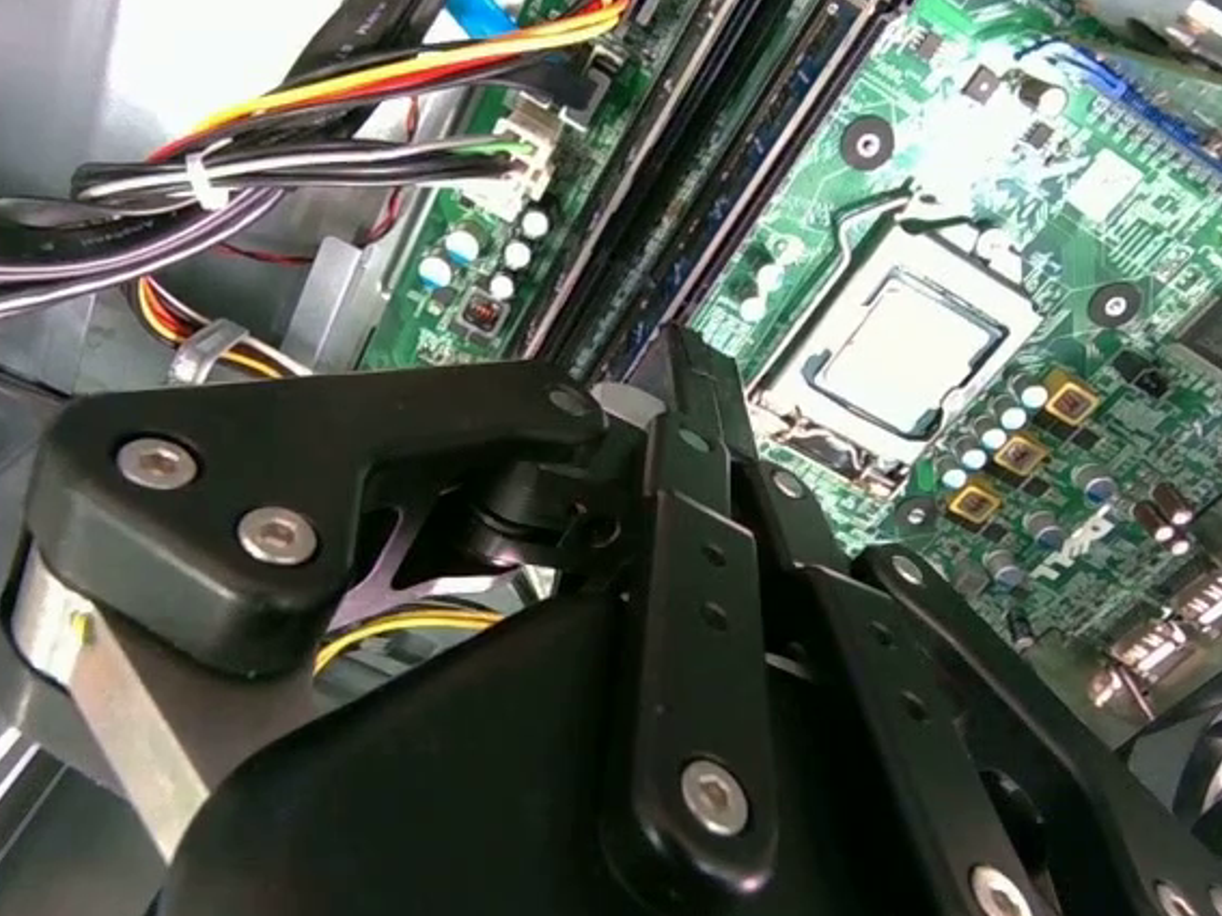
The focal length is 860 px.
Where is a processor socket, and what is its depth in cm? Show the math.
Position in the image: (912, 326)
Edges: (845, 448), (954, 247)
Apparent size = √((954 - 845)² + (448 - 247)²) = 229 px
Physical size ≈ 5.9 cm
Distance = focal length · physical size / apparent size = 860 · 5.9 / 229 = 22.2 cm
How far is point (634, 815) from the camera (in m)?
0.06
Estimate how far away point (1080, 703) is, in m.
0.25
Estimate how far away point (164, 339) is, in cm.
19.6
